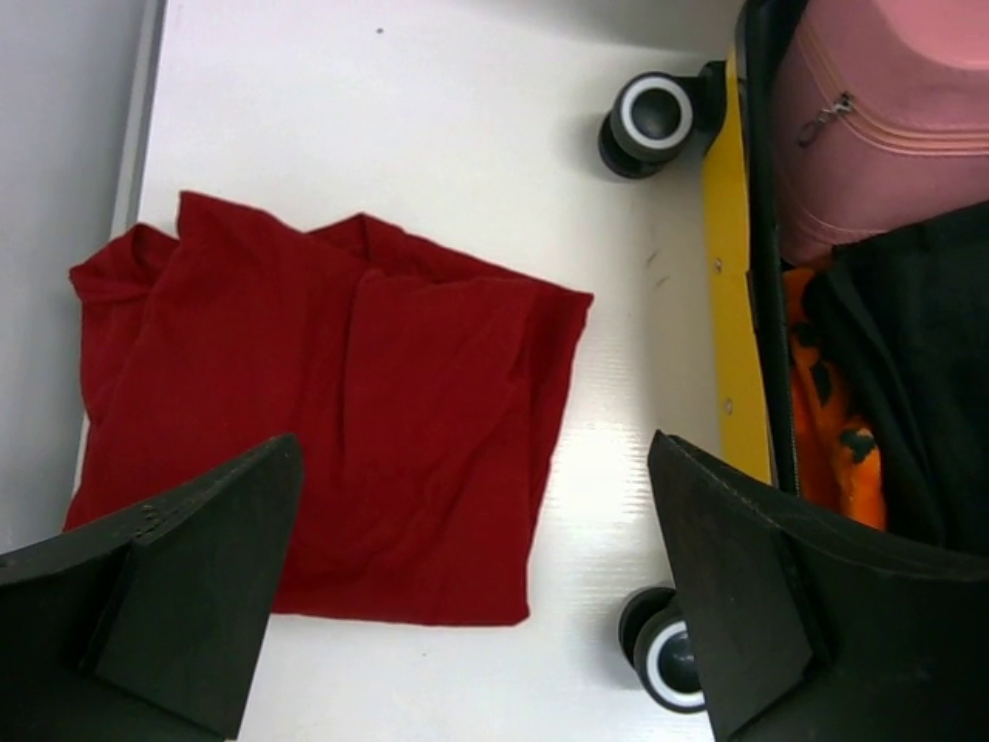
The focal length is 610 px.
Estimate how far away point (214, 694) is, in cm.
10.3
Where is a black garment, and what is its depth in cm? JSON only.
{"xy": [898, 309], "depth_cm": 29.5}
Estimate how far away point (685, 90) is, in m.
0.383
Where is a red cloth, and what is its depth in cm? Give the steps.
Position in the image: (413, 362)
Endpoints: (83, 365), (549, 459)
Size in the image = sqrt((549 - 83)^2 + (459 - 365)^2) = 475 px
True size ≈ 30.4 cm
Distance = focal length * true size / size in the image = 610 * 30.4 / 475 = 39.0 cm
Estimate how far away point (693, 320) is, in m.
0.408
